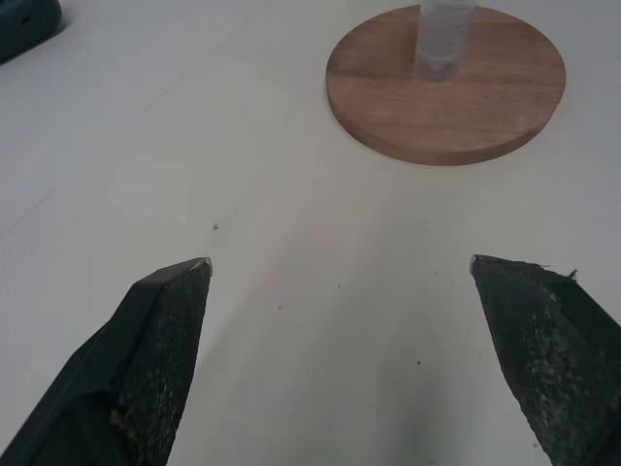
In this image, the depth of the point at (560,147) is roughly 21.2 centimeters.
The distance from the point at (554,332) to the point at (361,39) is 25.0 centimeters.
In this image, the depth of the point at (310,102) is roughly 25.7 centimeters.
